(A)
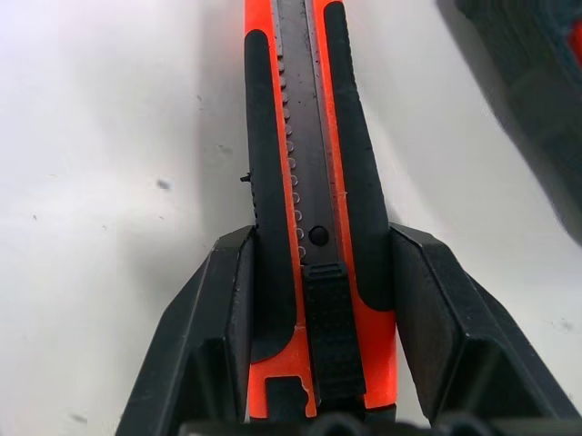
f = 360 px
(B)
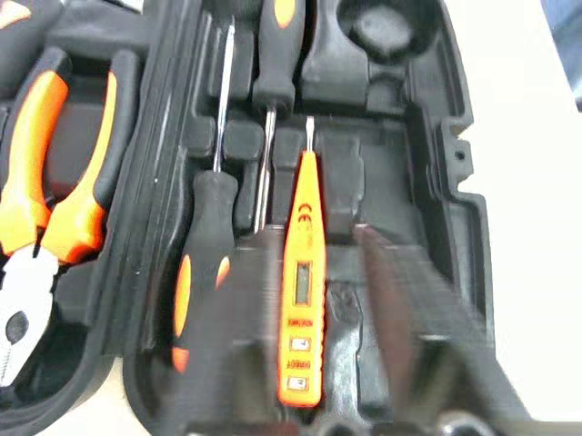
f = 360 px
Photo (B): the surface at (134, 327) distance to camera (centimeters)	12.9
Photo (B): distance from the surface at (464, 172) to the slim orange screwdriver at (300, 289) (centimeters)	9.0
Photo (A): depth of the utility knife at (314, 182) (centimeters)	9.3
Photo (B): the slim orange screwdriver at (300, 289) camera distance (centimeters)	14.2
